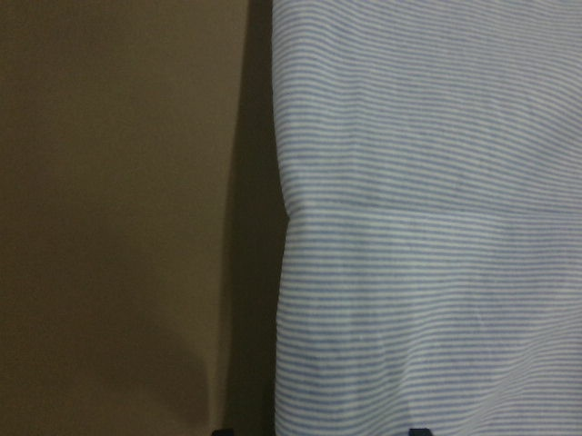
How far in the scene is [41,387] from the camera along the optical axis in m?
0.151

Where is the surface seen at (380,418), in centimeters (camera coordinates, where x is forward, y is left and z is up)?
(14.6, -3.1, -6.9)

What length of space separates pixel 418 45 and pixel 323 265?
0.340 feet

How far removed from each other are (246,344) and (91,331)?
0.190 feet

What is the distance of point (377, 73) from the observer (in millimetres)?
166

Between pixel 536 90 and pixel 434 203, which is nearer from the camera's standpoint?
pixel 434 203

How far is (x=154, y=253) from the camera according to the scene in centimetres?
16.2

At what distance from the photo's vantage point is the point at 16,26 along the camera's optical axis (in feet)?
0.505

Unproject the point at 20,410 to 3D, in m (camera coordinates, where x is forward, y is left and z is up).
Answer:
(0.149, 0.096, -0.067)

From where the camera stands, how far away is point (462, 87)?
6.78 inches

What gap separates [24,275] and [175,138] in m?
0.074

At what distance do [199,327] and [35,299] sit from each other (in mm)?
59

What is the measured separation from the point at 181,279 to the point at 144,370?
36 mm

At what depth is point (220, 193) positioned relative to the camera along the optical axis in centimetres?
16.9

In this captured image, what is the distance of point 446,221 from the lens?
0.533ft

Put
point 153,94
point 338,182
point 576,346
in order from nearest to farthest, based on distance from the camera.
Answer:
point 338,182
point 153,94
point 576,346

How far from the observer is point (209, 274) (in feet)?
0.544

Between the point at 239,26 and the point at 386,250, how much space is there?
0.356 ft

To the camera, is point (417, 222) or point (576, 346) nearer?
point (417, 222)

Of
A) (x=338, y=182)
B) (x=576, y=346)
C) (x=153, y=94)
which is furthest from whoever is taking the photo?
(x=576, y=346)

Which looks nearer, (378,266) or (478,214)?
(378,266)

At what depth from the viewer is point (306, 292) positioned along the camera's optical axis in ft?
0.445

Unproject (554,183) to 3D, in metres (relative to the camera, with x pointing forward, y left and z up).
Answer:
(0.190, -0.118, 0.016)
